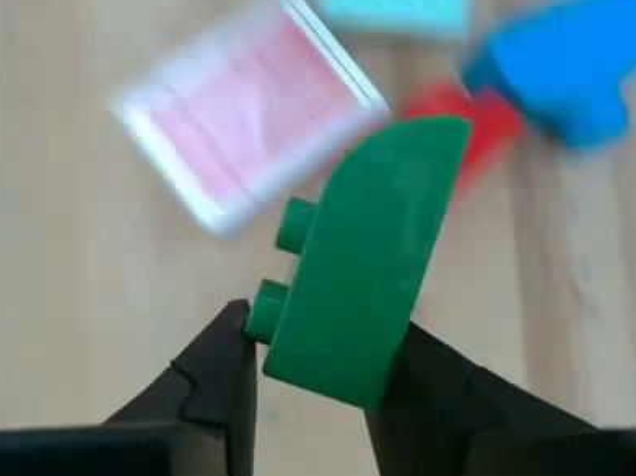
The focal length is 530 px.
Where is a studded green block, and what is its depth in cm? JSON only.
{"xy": [360, 280], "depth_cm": 8.1}
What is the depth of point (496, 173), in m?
0.228
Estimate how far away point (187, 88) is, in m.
0.216
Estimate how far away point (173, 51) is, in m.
0.237
